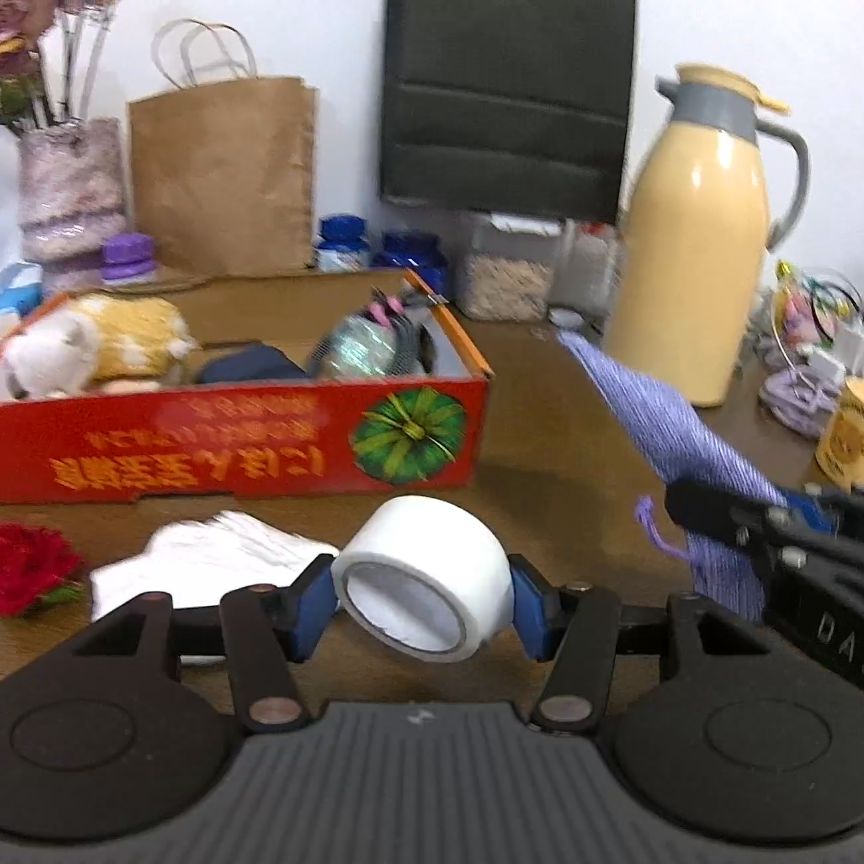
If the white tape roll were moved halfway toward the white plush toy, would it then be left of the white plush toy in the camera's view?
No.
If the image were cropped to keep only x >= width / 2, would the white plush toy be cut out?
Yes.
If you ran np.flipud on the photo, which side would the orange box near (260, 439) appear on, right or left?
Left.
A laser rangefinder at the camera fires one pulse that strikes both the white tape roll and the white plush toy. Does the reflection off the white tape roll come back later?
No.
